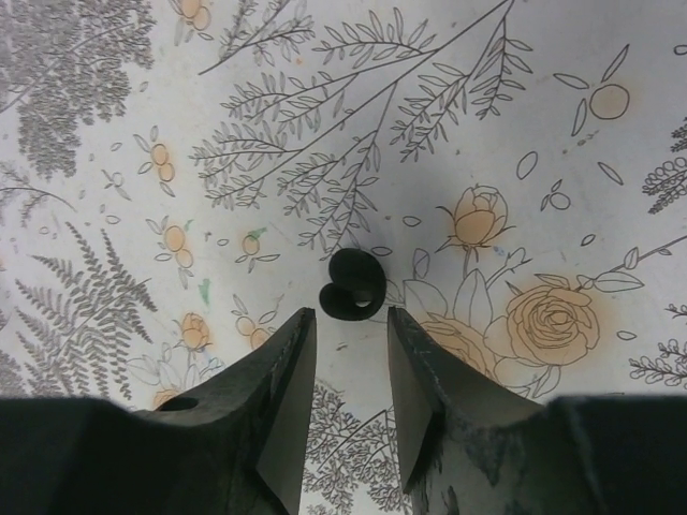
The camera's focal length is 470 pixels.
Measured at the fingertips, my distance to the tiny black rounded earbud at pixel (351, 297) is 0.02 m.
